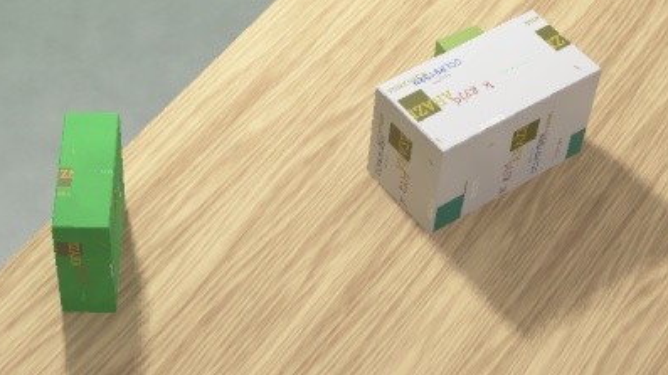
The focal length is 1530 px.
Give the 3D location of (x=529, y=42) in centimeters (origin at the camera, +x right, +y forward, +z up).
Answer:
(11.8, 93.2, 8.8)

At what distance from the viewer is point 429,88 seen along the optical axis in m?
0.902

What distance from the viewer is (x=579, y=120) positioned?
947 mm

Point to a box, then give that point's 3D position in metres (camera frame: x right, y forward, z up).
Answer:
(90,212), at (-0.132, 0.821, -0.014)

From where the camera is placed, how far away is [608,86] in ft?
3.339

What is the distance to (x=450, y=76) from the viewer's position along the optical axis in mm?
909

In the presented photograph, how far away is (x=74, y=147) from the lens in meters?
0.852

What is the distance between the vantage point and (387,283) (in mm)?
900

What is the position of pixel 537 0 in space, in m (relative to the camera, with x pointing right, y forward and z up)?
(0.141, 1.069, 0.130)

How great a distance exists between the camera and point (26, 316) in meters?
0.868

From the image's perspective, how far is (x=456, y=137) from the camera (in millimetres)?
877
